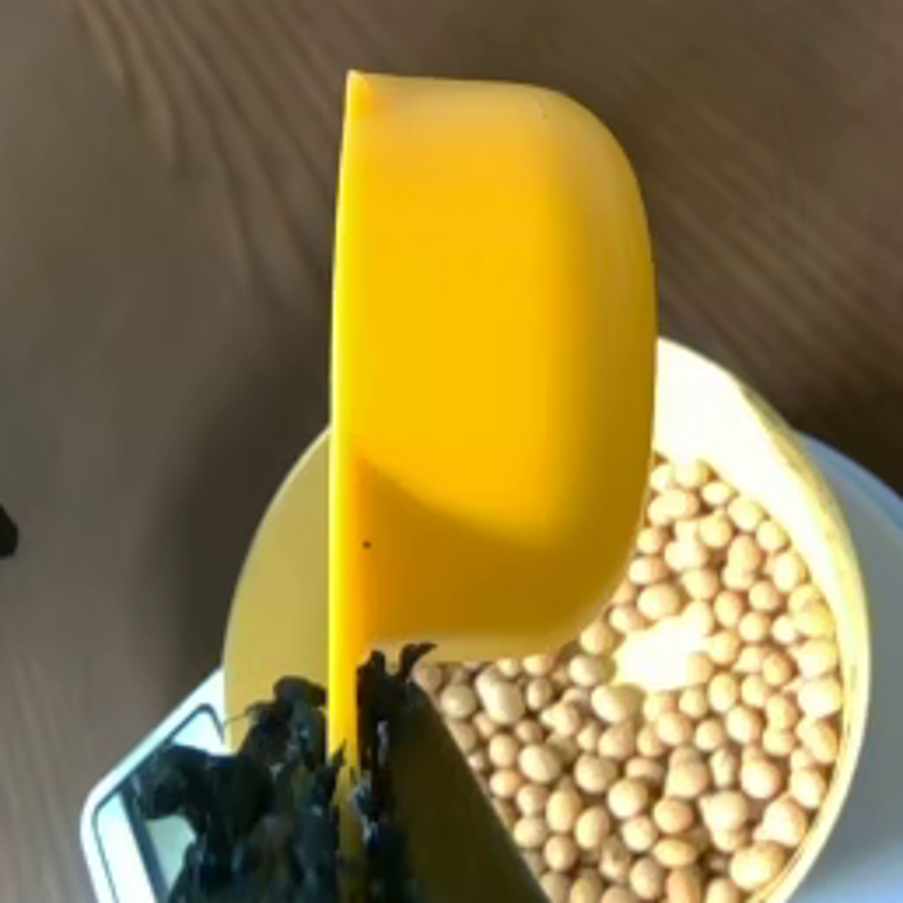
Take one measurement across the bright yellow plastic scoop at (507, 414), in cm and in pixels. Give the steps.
Actual size ≈ 3.0 cm
Edges: (335, 410), (650, 418)
Apparent size = √((650 − 335)² + (418 − 410)²) = 315 px
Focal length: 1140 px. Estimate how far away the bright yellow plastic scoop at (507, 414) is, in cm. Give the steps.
Depth = focal length × actual size ÷ apparent size = 1140 × 3.0 ÷ 315 = 10.9 cm
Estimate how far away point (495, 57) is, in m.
0.36
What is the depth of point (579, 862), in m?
0.21
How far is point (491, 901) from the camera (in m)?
0.06
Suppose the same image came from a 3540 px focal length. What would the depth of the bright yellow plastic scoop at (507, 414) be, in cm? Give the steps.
Depth = focal length × actual size ÷ apparent size = 3540 × 3.0 ÷ 315 = 33.7 cm
